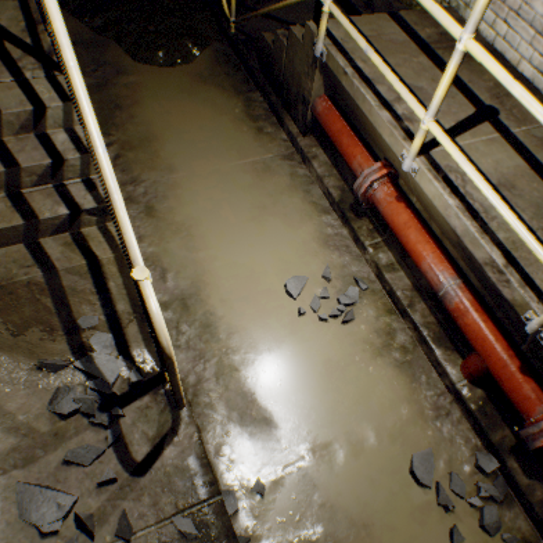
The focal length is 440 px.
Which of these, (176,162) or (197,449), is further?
(176,162)

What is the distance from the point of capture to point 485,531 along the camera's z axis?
2455mm

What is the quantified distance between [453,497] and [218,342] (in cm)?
178

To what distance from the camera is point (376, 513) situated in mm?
2478

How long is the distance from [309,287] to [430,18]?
2483 mm

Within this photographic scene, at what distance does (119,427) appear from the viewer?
2.44 m

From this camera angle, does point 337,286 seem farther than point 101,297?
Yes

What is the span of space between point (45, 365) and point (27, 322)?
0.88 feet

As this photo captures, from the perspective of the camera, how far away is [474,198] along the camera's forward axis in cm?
262

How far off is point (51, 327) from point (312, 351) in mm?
1626

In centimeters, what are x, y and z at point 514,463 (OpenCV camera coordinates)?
(151, 119, 259)

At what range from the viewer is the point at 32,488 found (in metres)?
2.18

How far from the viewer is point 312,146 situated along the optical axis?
13.3ft

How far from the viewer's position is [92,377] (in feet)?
8.55

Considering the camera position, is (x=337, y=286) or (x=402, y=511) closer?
(x=402, y=511)

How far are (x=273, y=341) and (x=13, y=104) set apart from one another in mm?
2079

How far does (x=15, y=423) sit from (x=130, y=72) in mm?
3503

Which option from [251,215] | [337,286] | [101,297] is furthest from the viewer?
[251,215]

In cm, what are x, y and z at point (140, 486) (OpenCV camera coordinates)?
(-69, 116, 234)

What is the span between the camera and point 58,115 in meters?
2.76

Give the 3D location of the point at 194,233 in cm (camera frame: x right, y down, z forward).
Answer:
(-59, -29, 352)

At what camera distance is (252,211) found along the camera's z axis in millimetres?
3711

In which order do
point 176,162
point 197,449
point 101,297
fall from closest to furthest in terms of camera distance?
point 197,449, point 101,297, point 176,162
